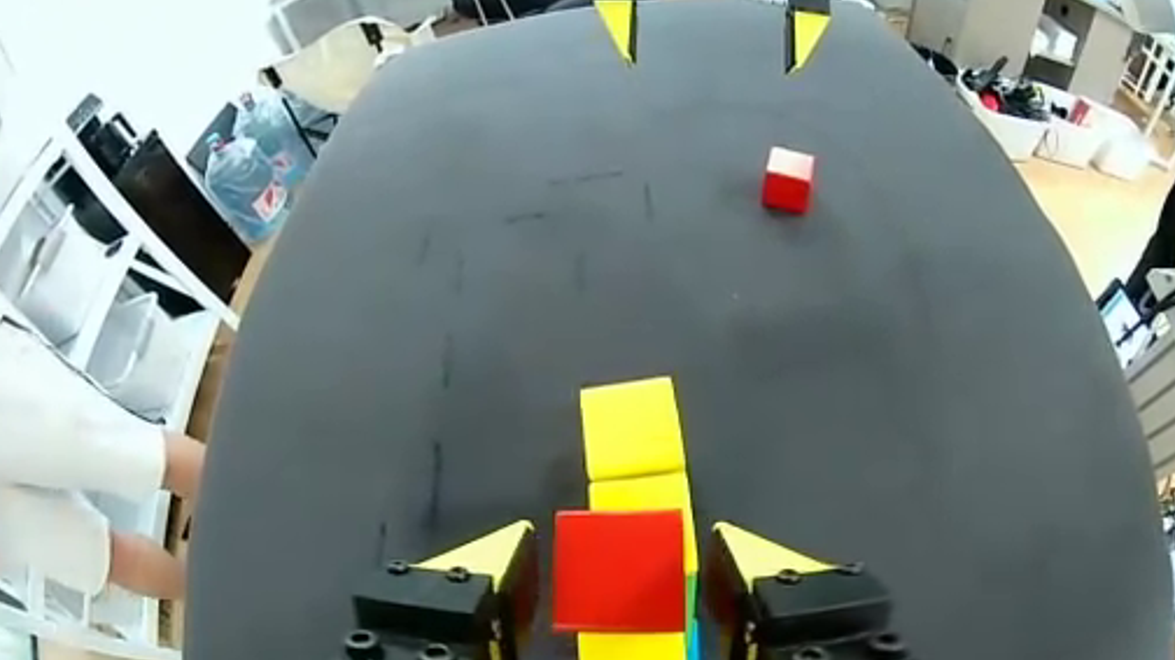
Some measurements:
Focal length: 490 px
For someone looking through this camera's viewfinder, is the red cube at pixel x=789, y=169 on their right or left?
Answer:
right
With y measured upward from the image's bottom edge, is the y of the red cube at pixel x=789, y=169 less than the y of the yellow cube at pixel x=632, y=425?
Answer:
no
